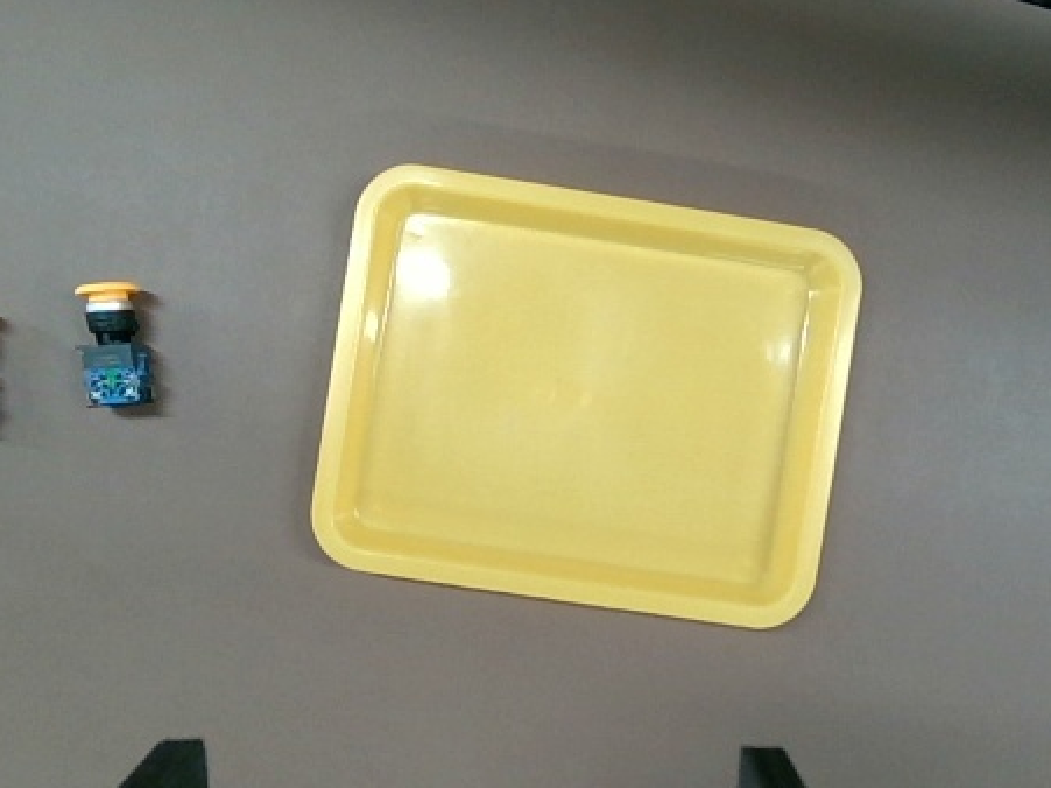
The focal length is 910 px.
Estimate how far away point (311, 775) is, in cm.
61.1
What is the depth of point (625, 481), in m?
0.61
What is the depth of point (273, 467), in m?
0.61
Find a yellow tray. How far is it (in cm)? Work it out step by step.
Location: (590, 388)
Edges: (333, 359), (837, 437)
Span in the image = sqrt((837 - 333)**2 + (437 - 359)**2) = 510 px
Physical span ~ 33.6 cm
Distance = focal length * physical span / span in the image = 910 * 33.6 / 510 = 60.0 cm
